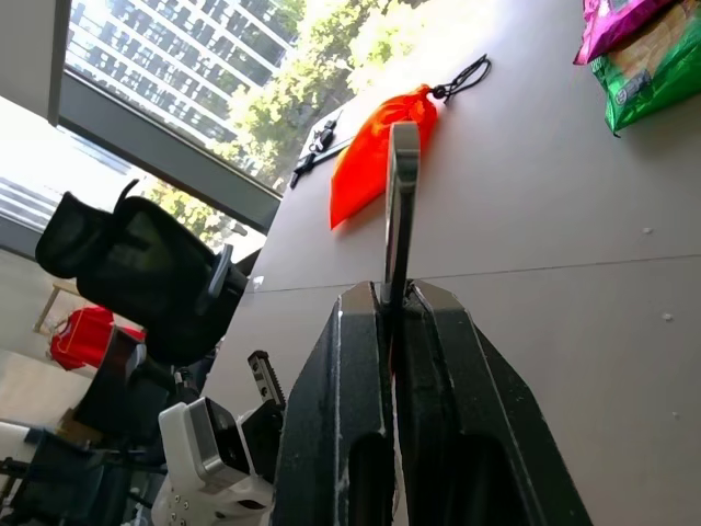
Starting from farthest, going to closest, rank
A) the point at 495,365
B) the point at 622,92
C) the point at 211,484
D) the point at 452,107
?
1. the point at 452,107
2. the point at 622,92
3. the point at 211,484
4. the point at 495,365

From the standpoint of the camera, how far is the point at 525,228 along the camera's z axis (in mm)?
343

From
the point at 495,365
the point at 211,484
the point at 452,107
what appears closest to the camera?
the point at 495,365

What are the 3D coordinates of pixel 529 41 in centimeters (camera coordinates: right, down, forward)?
(18.2, -23.8, 44.4)

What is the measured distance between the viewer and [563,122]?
1.179 ft

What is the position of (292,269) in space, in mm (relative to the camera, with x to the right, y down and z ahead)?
(-95, 0, 676)

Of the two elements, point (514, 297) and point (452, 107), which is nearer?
point (514, 297)

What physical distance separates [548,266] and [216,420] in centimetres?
24.5

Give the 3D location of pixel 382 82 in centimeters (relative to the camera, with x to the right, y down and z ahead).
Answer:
(5.0, -32.3, 74.2)

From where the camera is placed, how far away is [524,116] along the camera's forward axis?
401 millimetres

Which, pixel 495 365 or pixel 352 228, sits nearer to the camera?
pixel 495 365

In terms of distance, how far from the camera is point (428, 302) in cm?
7.9

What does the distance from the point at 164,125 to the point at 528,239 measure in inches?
39.78

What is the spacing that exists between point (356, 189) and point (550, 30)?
270 millimetres

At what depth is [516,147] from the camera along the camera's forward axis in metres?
0.391

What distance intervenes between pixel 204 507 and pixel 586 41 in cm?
42.8

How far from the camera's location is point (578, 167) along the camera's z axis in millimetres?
329

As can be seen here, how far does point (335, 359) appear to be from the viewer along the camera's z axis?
0.068 metres

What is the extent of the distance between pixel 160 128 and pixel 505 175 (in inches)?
37.63

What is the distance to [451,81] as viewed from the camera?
53.4 centimetres

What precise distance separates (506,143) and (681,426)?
27.2 centimetres

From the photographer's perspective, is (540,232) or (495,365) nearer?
(495,365)

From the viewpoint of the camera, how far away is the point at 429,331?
0.242ft
